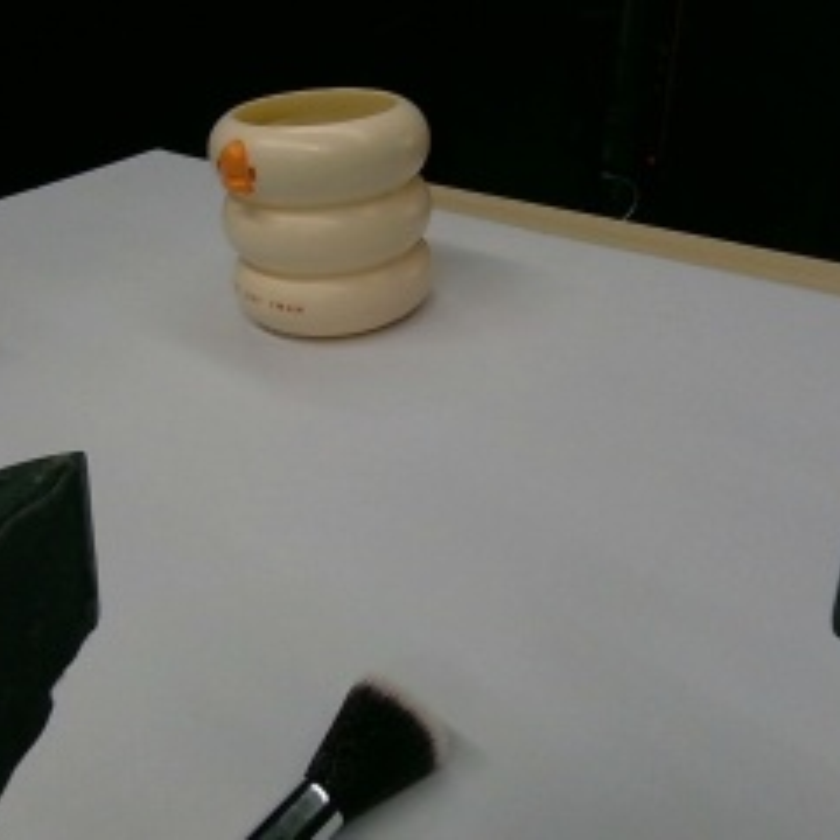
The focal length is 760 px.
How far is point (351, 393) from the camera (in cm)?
33.0
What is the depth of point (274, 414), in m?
0.320
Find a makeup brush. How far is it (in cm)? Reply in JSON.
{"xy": [379, 750], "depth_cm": 17.9}
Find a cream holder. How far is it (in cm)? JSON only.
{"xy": [320, 152], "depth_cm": 31.7}
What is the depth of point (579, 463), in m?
0.279
